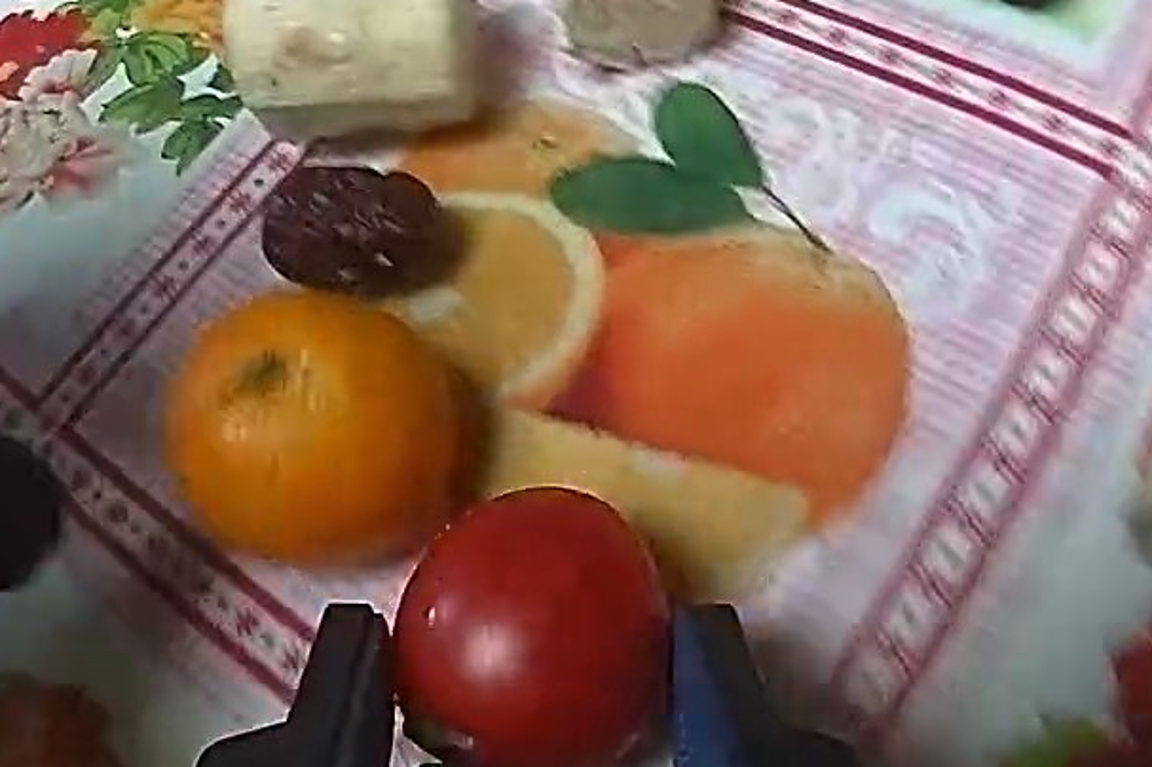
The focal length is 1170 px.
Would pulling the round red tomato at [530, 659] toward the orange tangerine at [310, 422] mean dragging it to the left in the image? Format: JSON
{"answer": "yes"}
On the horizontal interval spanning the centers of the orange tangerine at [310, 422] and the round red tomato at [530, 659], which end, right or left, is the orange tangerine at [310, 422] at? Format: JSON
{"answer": "left"}
